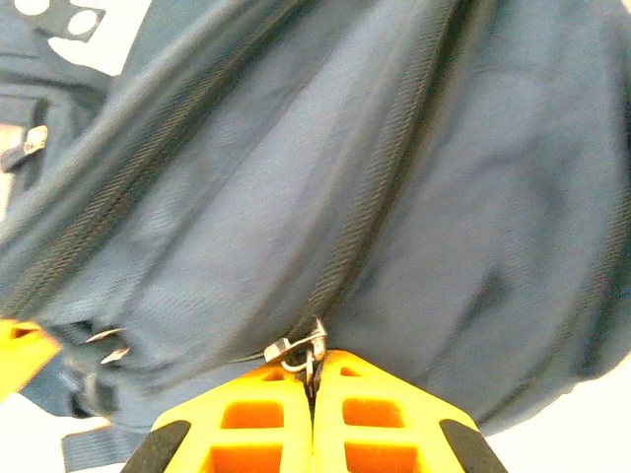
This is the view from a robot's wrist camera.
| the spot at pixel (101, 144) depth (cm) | 8.5 |
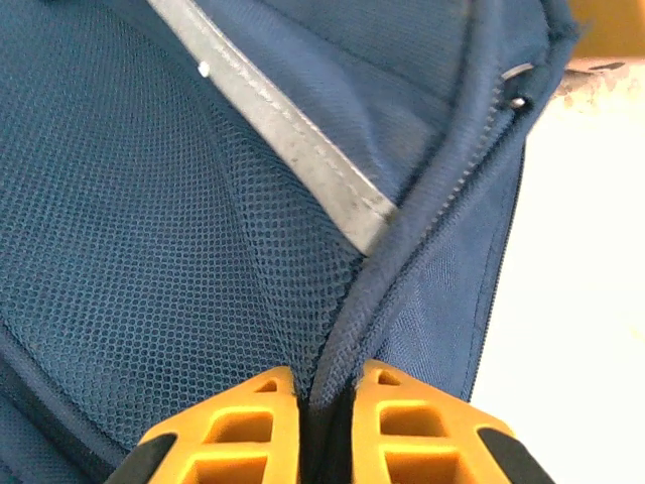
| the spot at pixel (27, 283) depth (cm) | 12.7 |
